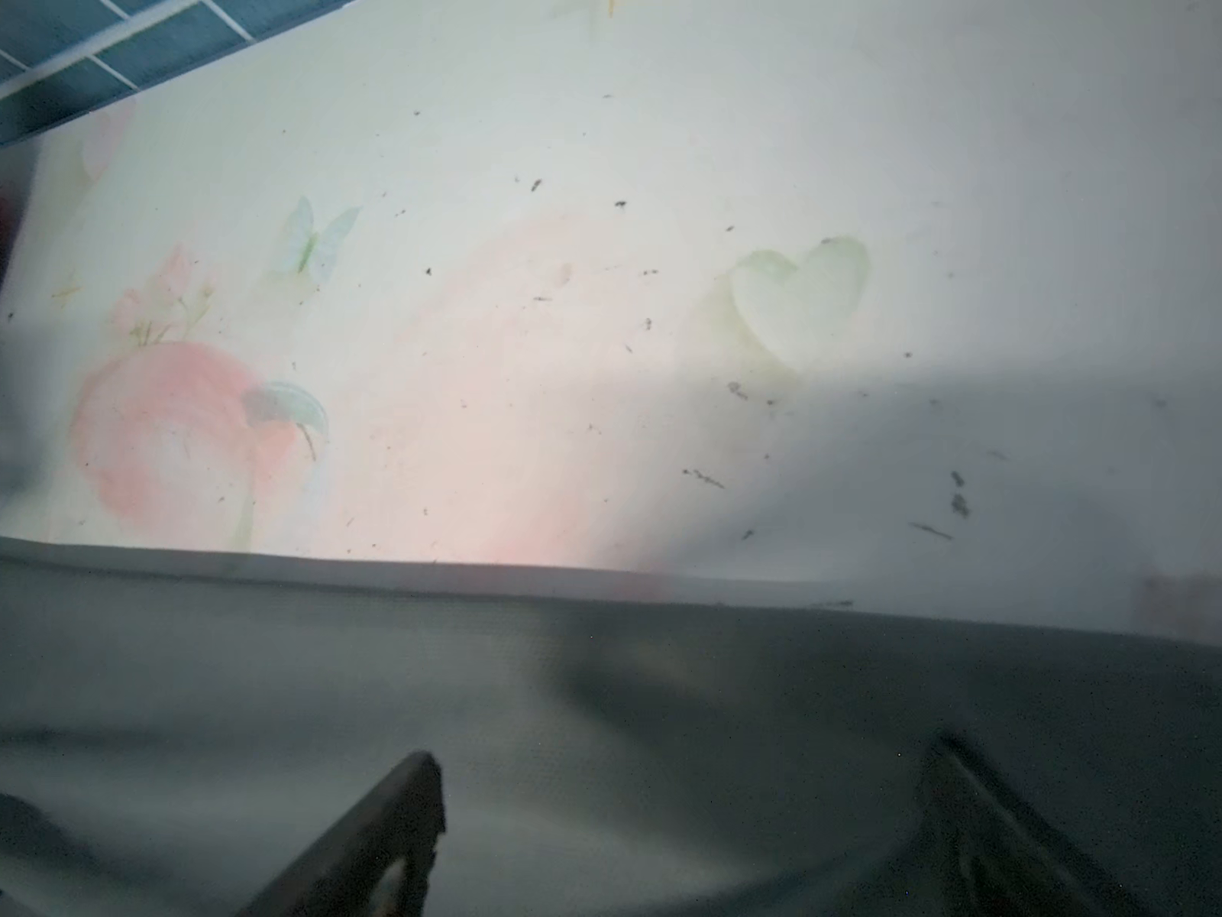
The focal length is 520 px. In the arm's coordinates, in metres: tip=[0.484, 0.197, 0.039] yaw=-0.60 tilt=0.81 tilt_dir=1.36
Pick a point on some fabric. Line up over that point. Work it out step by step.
Fabric: at (680, 759)
Going straight down, the gripper lands at: (700, 751)
Offset right in the image: about -0.005 m
Offset up in the image: about -0.002 m
Image right, in the arm's axes = (cos(yaw), sin(yaw)) = (cos(-0.60), sin(-0.60)) = (0.825, -0.565)
Image up, in the arm's axes = (-sin(yaw), cos(yaw)) = (0.565, 0.825)
Move = offset right * image right + offset up * image up = -0.005 * (0.825, -0.565) + (-0.002) * (0.565, 0.825) = (-0.005, 0.001) m
Target = tip + move = (0.484, 0.197) + (-0.005, 0.001) = (0.479, 0.198) m
Length of the move = sqrt((-0.005)^2 + 0.001^2) = 0.005 m
Lined up already (within 0.02 m)? 0.005 < 0.02, so yes
